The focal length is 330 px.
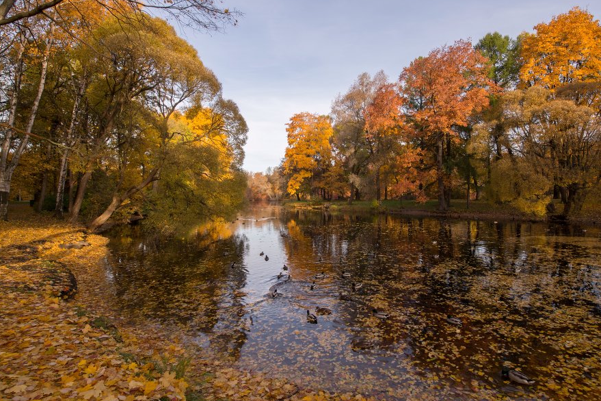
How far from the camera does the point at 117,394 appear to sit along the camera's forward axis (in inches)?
166

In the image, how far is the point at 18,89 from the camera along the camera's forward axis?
62.2 feet

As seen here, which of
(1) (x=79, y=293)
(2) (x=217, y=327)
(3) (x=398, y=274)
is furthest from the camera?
(3) (x=398, y=274)

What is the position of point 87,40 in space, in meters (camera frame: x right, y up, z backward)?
(-10.36, 7.95, -17.37)

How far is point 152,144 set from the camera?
23054 millimetres

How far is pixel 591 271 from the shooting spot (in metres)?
11.6

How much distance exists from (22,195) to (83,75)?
58512 millimetres

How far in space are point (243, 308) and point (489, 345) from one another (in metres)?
6.24

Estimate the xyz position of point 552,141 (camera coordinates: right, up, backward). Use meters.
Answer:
(19.74, 4.64, -24.01)

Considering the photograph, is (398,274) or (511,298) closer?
(511,298)

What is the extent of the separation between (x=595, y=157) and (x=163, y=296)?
28967 millimetres

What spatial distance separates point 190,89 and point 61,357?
1735 centimetres

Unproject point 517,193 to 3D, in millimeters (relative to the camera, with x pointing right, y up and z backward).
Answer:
(17777, 606, -25534)

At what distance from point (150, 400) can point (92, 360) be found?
1.52m

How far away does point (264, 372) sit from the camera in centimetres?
631

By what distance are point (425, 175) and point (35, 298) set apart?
34348mm

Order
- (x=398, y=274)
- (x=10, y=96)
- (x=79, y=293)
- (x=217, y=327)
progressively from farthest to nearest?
1. (x=10, y=96)
2. (x=398, y=274)
3. (x=79, y=293)
4. (x=217, y=327)

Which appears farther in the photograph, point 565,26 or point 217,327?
point 565,26

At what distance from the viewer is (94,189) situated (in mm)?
27222

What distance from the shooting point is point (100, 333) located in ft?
22.0

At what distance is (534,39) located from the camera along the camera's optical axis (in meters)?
29.2

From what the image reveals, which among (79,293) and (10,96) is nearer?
(79,293)

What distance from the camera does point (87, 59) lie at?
1860 cm
